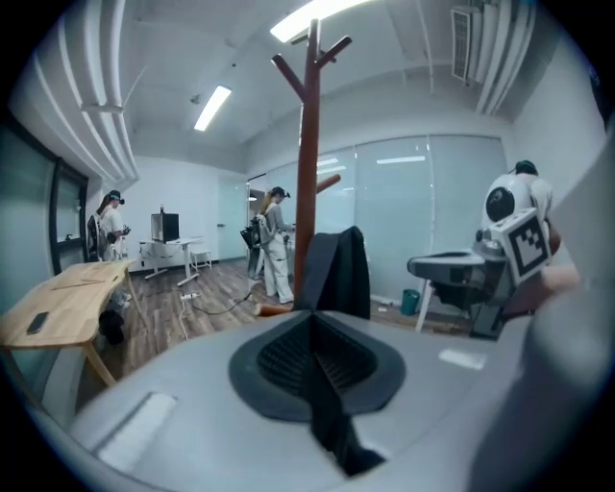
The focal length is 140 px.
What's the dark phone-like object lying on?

It's on the light wooden table at the left.

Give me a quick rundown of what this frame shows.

A fisheye view of an office-like room with a wooden coat rack in the middle, a few people wearing caps, some tables and frosted glass panels along the wall.

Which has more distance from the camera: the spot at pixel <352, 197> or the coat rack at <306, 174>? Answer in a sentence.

Between the spot at pixel <352, 197> and the coat rack at <306, 174>, the one that lies farther from the camera is the spot at pixel <352, 197>.

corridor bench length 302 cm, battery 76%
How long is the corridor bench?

The corridor bench is 302 cm long.

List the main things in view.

coat rack, dark cloth, people, tables, ceiling lights, glass panels, gripper

